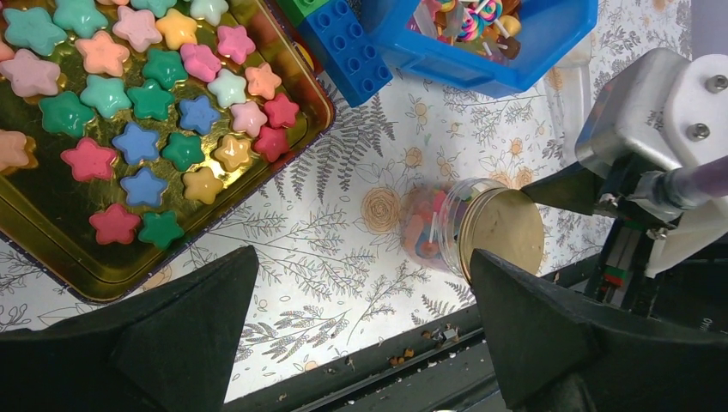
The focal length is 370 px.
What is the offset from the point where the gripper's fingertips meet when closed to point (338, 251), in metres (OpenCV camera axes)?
(-0.020, 0.015, 0.148)

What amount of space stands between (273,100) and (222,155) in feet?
0.17

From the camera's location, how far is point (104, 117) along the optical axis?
20.5 centimetres

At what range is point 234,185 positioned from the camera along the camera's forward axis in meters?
0.25

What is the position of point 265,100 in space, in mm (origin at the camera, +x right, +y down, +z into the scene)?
(-69, -75, 253)

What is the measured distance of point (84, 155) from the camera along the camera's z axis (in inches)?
7.76

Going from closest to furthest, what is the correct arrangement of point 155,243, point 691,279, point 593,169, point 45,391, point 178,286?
point 45,391, point 178,286, point 593,169, point 691,279, point 155,243

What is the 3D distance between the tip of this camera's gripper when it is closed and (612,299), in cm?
10.8

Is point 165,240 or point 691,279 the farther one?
point 165,240

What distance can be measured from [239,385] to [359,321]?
0.335 ft

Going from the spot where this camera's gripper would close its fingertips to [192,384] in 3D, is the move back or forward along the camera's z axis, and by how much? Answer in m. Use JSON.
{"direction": "back", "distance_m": 0.053}

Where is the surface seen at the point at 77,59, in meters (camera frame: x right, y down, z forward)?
(-0.158, -0.082, 0.199)

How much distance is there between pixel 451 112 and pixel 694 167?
25.5cm

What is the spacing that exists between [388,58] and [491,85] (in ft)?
0.32

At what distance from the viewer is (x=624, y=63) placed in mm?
503

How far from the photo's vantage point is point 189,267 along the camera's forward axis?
0.24 m

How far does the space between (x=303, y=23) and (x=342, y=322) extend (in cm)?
22.2

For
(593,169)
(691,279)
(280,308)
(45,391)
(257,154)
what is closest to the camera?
(45,391)

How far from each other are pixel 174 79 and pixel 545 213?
0.39 m

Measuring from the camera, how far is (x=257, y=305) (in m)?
0.27

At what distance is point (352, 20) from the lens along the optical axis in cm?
24.1

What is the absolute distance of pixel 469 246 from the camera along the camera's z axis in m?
0.26

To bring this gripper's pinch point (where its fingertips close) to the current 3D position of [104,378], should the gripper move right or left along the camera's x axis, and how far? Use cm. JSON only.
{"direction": "left", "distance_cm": 4.4}

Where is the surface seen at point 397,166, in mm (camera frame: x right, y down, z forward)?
(27, -37, 322)

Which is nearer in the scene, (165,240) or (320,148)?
(165,240)

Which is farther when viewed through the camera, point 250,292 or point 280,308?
point 280,308

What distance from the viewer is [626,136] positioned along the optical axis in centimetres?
11.3
